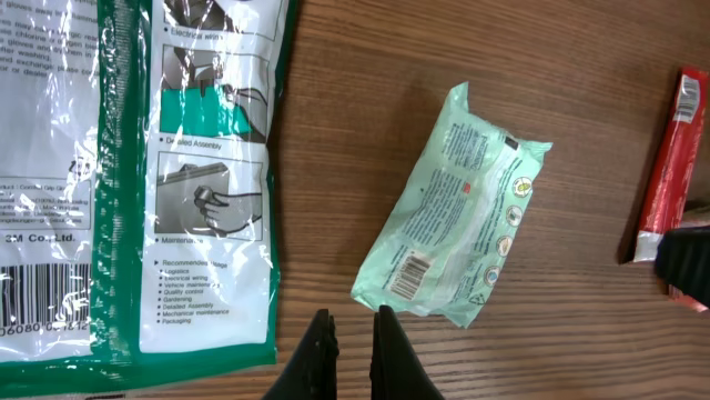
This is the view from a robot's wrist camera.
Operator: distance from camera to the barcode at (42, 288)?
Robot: 0.154 meters
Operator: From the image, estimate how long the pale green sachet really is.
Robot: 0.115 meters
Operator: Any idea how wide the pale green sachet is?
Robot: 0.070 meters
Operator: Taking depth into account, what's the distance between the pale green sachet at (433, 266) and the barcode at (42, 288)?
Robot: 0.184 meters
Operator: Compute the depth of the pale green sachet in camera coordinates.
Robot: 0.199 meters
